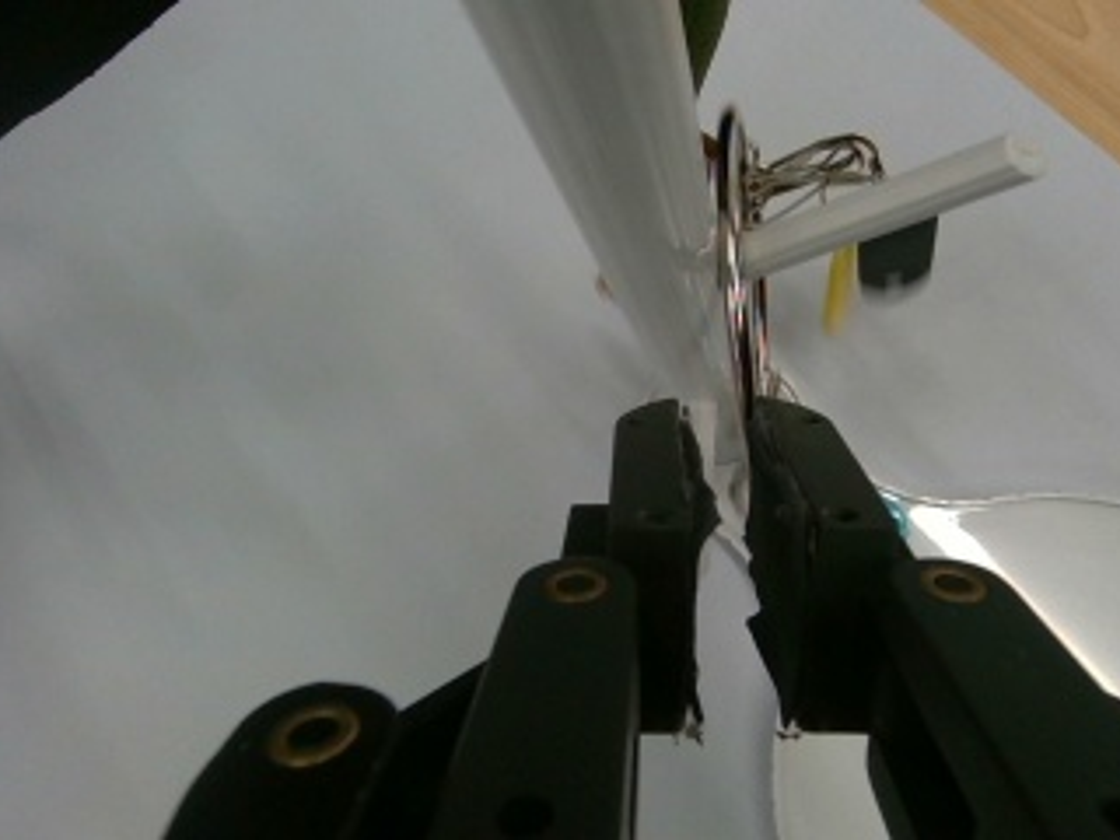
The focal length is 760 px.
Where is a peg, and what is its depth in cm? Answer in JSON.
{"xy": [890, 187], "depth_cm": 11.0}
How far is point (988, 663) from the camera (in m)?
0.061
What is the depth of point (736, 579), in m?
0.252
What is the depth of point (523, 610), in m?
0.069
